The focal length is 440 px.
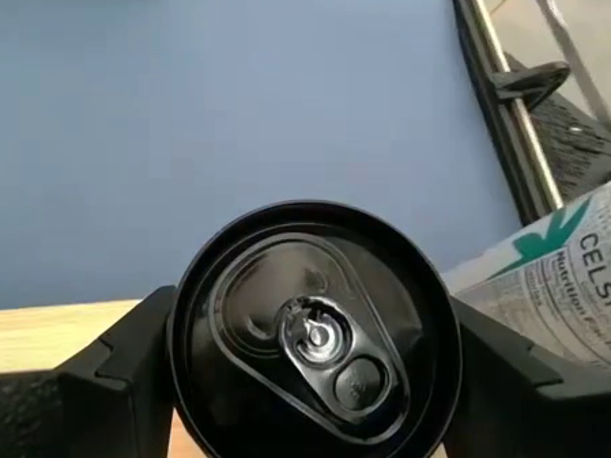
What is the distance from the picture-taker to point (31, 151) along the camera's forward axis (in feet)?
0.914

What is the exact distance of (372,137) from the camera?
352 millimetres

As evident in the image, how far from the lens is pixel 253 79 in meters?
0.345

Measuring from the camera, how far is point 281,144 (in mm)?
329

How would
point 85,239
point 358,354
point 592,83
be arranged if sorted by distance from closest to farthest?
point 358,354 → point 85,239 → point 592,83

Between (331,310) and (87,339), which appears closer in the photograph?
(331,310)

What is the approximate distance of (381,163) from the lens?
0.345 metres

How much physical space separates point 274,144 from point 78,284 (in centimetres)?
16.6

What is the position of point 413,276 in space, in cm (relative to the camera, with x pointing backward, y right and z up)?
(-9.1, 2.1, -1.0)

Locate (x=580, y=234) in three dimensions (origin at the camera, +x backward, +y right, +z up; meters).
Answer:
(-0.130, 0.076, -0.002)

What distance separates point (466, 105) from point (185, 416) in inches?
14.82

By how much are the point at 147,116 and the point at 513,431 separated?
0.986ft

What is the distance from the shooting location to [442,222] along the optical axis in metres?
0.338

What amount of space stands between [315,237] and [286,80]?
0.944 feet

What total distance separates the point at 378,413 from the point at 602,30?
2.372 metres

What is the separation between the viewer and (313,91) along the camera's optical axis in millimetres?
355

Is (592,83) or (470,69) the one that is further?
(592,83)

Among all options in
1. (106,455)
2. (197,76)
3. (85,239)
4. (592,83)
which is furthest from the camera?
(592,83)

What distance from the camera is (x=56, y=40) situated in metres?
0.314

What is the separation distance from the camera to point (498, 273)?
160 mm

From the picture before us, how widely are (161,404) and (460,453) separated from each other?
0.058 m

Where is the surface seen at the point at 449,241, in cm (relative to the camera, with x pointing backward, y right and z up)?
(-33.3, 10.4, -0.9)

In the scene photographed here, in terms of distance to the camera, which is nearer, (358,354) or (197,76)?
(358,354)
